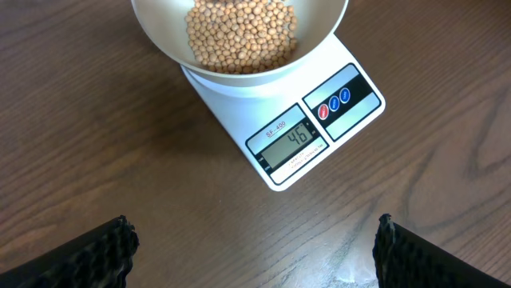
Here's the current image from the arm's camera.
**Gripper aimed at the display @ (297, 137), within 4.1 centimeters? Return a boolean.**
False

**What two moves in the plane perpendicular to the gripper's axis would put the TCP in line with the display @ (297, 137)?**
You'd move 1.6 inches right and 1.4 inches down.

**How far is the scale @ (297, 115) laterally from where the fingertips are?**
Just about 1.6 inches right.

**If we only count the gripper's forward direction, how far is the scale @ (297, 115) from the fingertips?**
Estimated 6.9 inches.

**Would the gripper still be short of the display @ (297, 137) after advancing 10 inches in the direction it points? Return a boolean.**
False

